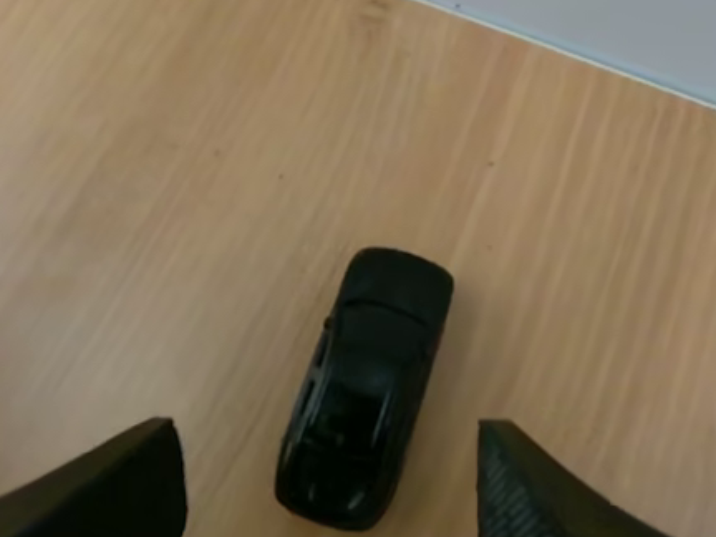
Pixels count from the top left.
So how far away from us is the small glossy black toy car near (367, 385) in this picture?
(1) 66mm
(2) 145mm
2
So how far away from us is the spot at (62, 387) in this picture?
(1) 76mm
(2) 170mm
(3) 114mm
2
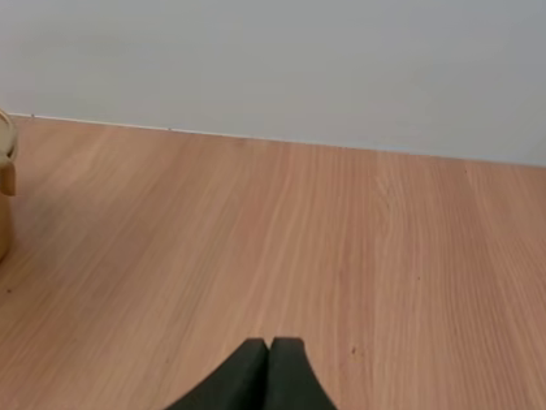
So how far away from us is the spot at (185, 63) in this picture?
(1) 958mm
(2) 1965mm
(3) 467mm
3
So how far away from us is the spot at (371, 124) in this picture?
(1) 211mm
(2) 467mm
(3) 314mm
2
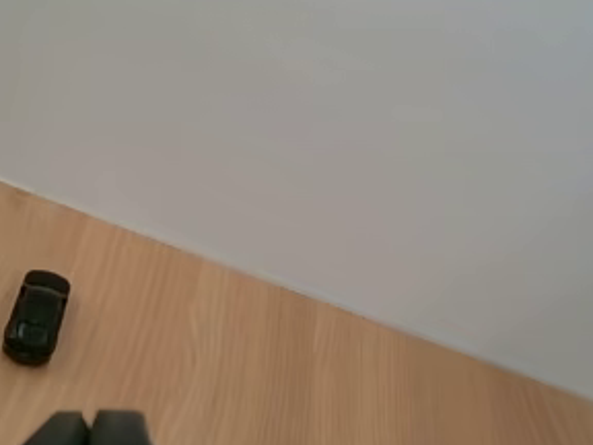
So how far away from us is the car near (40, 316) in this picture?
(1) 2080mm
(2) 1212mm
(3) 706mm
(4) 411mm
4
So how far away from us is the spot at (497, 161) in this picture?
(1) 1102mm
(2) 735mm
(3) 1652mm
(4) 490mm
4
